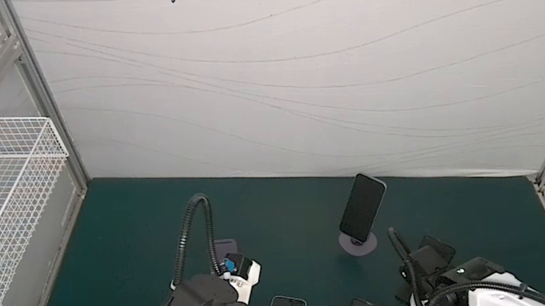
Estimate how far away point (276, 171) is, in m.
1.275
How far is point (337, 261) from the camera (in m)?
1.140
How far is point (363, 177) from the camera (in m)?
1.005
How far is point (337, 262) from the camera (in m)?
1.139
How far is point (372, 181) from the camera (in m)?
1.001
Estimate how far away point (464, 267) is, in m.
0.664
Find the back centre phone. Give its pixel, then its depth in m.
(364, 200), 1.002 m
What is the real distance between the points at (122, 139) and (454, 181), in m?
0.846
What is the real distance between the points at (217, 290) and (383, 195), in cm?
53.4
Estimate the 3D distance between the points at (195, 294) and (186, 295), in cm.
0.9
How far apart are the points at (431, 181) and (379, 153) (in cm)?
17.7
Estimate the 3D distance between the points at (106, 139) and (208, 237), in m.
0.693
